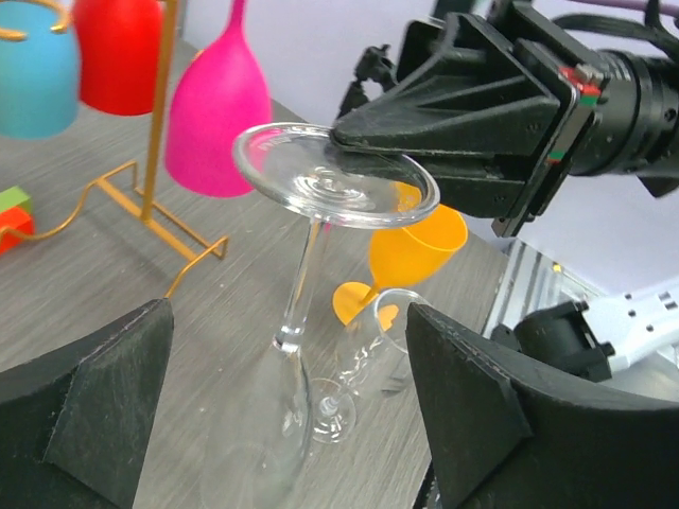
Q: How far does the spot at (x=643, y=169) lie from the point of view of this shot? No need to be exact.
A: About 23 cm.
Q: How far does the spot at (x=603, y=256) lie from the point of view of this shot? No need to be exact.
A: About 75 cm.
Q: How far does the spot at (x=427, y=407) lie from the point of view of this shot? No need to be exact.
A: About 13 cm.
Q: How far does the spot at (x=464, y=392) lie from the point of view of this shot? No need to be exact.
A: About 10 cm.
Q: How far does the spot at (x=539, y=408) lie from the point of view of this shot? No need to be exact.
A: About 7 cm.
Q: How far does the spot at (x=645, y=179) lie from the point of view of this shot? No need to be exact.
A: About 27 cm.
